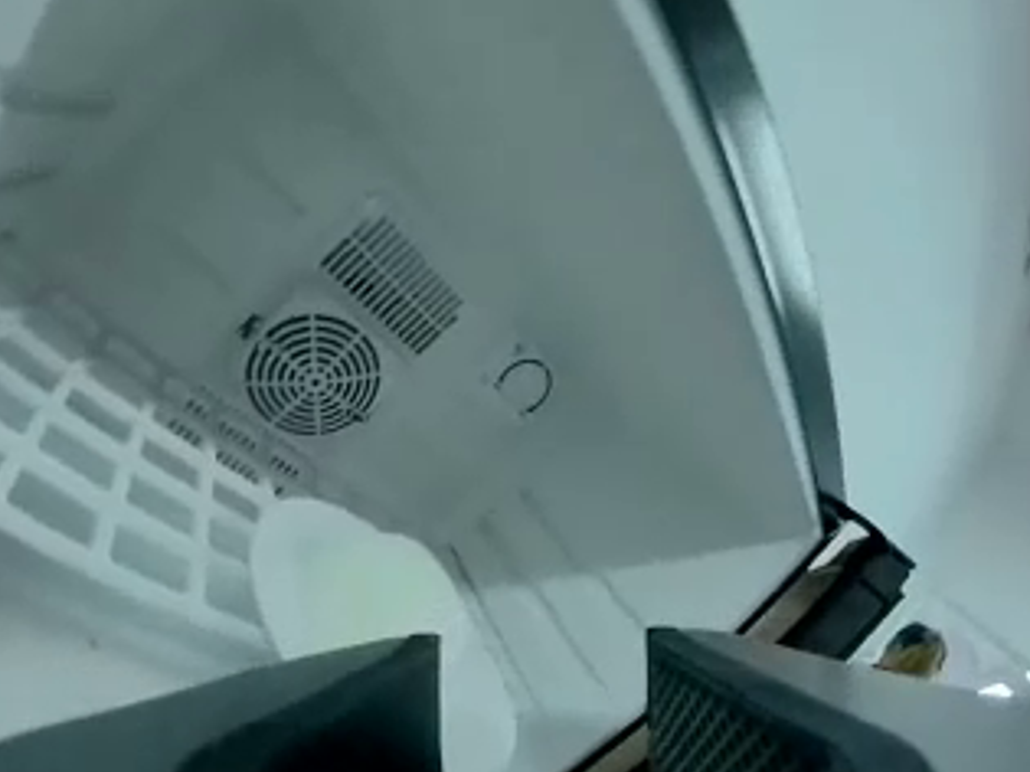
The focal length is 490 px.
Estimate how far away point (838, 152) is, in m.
0.54
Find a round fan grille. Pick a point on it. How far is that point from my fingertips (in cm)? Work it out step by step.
Where the fingertips would meet: pixel (584, 625), depth ~ 11.0 cm
Round fan grille: pixel (312, 368), depth ~ 27.5 cm
Forward = object depth - fingertip depth = 27.5 - 11.0 = 16.5 cm
Right of the fingertips ~ -14.9 cm
Down from the fingertips ~ -7.1 cm
Straight-line distance = sqrt(forward**2 + right**2 + down**2) = sqrt(16.5**2 + (-14.9)**2 + (-7.1)**2) = 23.3 cm
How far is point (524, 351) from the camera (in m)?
0.35
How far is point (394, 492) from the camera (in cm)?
34.7
